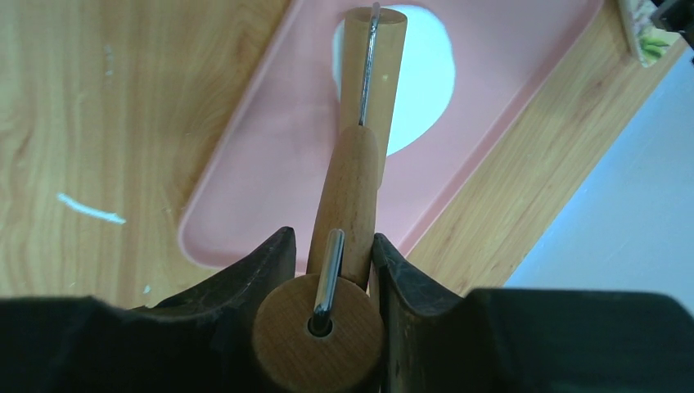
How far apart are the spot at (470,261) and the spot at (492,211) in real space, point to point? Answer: 3.7 inches.
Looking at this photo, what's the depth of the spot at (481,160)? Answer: 12.4 inches.
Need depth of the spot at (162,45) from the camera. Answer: 5.9 inches.
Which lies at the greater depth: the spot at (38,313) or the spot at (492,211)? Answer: The spot at (492,211).
